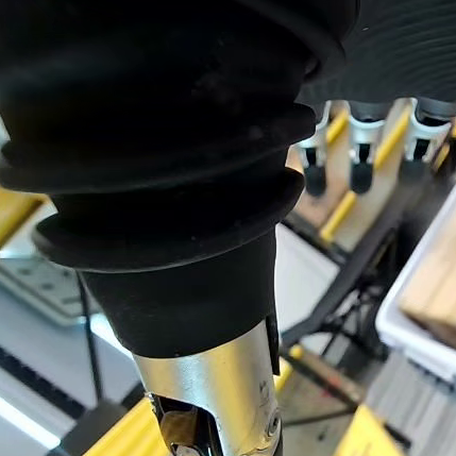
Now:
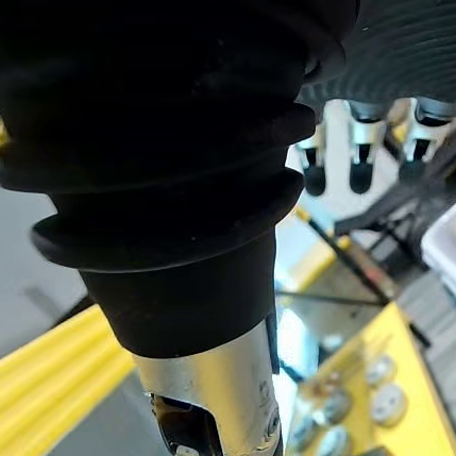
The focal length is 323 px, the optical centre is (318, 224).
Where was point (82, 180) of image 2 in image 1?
on the gripper
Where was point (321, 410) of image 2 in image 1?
out of view
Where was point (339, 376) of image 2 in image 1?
out of view
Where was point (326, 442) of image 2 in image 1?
out of view
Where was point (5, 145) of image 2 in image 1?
on the gripper
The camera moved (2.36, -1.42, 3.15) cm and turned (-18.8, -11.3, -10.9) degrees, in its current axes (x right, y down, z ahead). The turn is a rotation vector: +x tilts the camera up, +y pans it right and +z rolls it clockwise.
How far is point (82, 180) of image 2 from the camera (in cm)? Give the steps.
In image 1: it moves with the camera, so can't triangulate
Estimated depth ≈ 4.5 cm
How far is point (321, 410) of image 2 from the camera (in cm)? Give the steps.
In image 1: out of view, so can't triangulate
Estimated depth ≈ 83.1 cm
